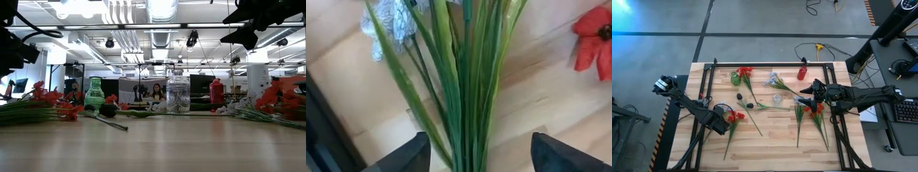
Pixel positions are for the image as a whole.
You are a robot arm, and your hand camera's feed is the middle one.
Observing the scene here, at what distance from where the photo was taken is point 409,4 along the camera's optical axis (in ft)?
0.413

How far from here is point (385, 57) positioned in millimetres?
142

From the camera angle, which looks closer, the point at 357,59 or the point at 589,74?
the point at 589,74

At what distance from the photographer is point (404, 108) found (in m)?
0.149

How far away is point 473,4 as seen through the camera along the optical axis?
0.127 meters

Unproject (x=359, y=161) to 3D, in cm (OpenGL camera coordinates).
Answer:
(-6.6, -5.0, -15.7)

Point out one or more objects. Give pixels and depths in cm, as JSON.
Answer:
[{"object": "pale white-lavender spray", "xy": [458, 98], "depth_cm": 12.7}]

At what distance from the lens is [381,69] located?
147mm

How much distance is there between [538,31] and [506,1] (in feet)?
0.076

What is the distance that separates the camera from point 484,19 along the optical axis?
0.125m

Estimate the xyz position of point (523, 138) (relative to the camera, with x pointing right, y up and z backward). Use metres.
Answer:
(0.038, -0.031, -0.139)

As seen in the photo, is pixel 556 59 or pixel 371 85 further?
pixel 371 85

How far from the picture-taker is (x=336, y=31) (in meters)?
0.148

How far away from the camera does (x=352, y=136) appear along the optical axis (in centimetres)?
15.9

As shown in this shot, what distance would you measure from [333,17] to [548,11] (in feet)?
0.402

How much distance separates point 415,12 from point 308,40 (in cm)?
7.6
